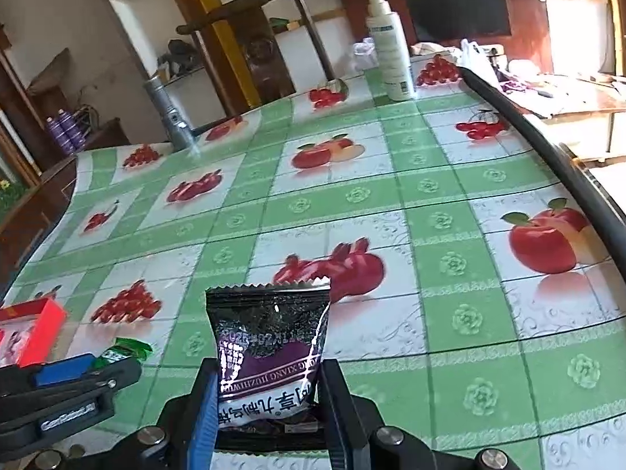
Prompt: Moving sideways at a steady speed, the red box at (20, 335) would exit the picture quickest by heading which way, right or left?
Response: left

Prompt: Suppose a robot drags the green packet at (125, 348) a little to the left. Relative to the image, is that toward the centre or away from the centre?
Response: away from the centre

Prompt: Starting at the camera, which would the arm touch after the shorter straight move, the dark packet at (269, 329) or the green packet at (125, 348)?
Response: the dark packet

Prompt: Would it be wrong to say the part of the red box at (20, 335) is in the left half of the picture?
Response: no

Prompt: Would a depth camera at this viewpoint give the green packet at (125, 348) a greater depth reading than the dark packet at (269, 329)?
Response: yes

Prompt: The arm must reach the dark packet at (269, 329), starting from the green packet at (125, 348); which direction across the image is that, left or right?
Response: right

